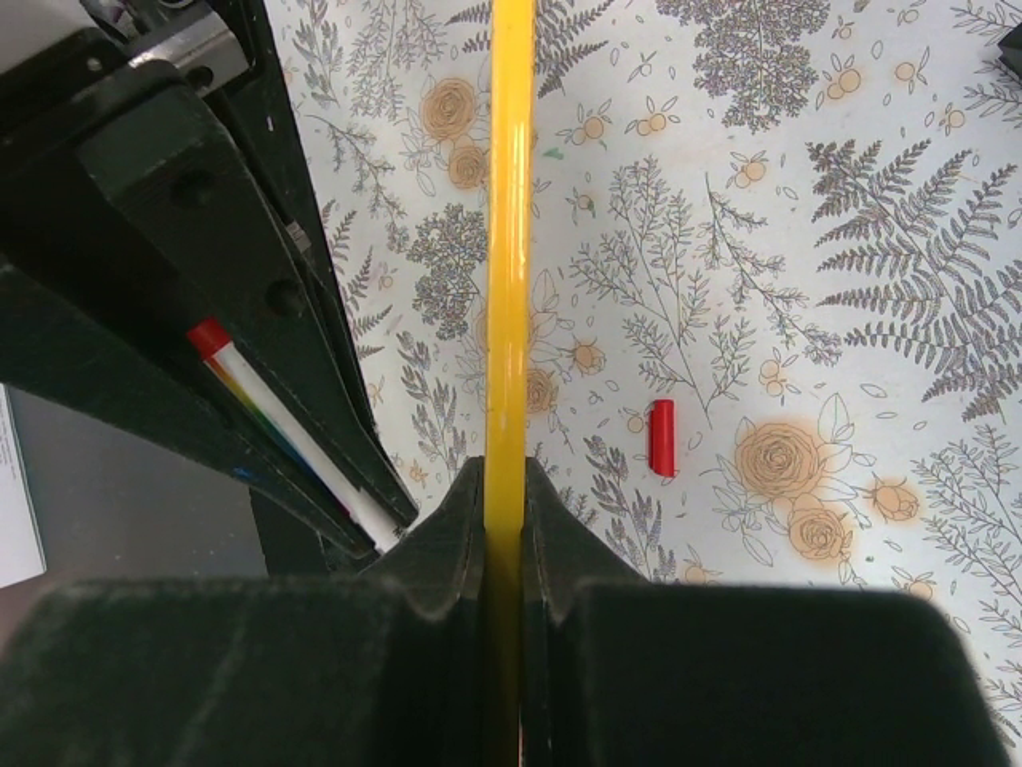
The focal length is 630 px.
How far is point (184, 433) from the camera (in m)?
0.140
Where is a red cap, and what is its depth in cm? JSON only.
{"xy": [661, 438], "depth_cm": 34.3}
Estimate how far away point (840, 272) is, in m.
0.315
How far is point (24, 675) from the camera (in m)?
0.031
